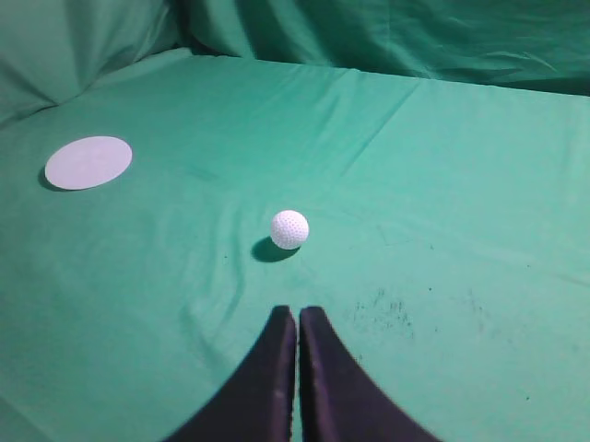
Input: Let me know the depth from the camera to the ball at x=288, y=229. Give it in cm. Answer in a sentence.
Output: From the lens, the ball at x=288, y=229 is about 44.1 cm away.
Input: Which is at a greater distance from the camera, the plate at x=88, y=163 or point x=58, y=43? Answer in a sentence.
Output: Between the plate at x=88, y=163 and point x=58, y=43, the one lying at greater depth is point x=58, y=43.
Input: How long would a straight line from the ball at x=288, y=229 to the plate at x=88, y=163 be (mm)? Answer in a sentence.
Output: The ball at x=288, y=229 and the plate at x=88, y=163 are 373 mm apart.
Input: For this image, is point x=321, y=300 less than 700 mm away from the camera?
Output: Yes.
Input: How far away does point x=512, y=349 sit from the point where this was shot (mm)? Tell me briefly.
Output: In camera coordinates, point x=512, y=349 has a depth of 352 mm.
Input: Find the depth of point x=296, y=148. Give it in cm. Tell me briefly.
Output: The camera sees point x=296, y=148 at a depth of 62.7 cm.
